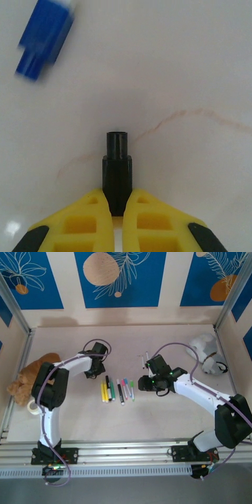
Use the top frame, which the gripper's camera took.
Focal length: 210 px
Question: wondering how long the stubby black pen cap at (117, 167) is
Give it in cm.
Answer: Roughly 3.3 cm at its longest.

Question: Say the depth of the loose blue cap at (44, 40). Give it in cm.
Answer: It's 8.1 cm away.

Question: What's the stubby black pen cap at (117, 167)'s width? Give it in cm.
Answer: About 1.3 cm across.

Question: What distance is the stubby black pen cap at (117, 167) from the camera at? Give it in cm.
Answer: It's about 8.8 cm away.

